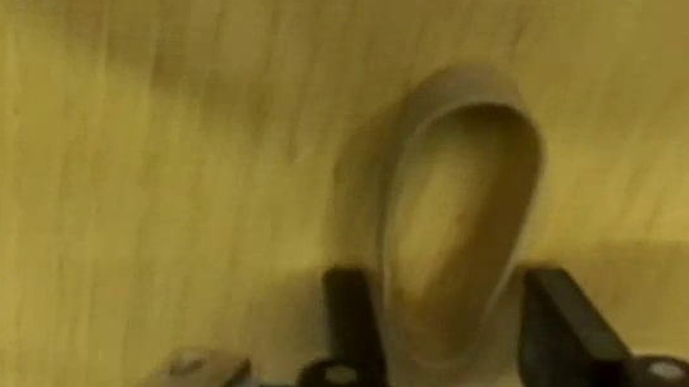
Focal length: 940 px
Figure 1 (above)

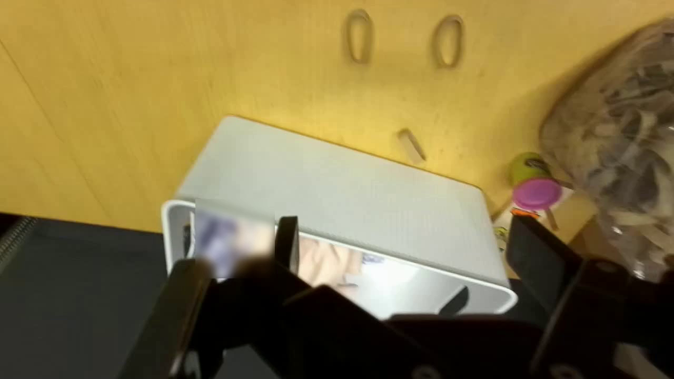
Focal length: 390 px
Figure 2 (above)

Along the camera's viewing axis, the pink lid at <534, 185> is 17 inches out.
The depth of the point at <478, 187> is 20 inches.
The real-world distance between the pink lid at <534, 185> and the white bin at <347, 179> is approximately 8 inches.
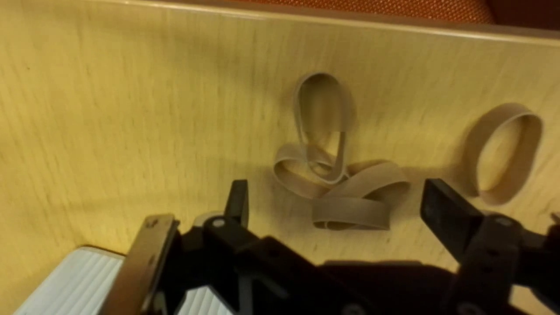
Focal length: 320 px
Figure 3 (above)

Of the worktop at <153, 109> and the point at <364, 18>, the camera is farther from the worktop at <153, 109>.
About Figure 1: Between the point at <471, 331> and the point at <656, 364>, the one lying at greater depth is the point at <471, 331>.
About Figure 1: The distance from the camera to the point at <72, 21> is 6 inches.
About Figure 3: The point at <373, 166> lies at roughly 7 inches from the camera.
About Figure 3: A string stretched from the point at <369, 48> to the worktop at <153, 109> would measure 5 inches.
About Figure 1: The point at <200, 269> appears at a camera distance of 7 inches.
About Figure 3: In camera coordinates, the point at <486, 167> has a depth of 7 inches.
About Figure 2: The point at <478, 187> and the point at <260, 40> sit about 13 inches from each other.
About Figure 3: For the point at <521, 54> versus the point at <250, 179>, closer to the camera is the point at <521, 54>.
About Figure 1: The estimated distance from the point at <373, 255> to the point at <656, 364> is 2 inches.
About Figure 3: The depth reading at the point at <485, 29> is 6 inches.
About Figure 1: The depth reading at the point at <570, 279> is 6 inches.
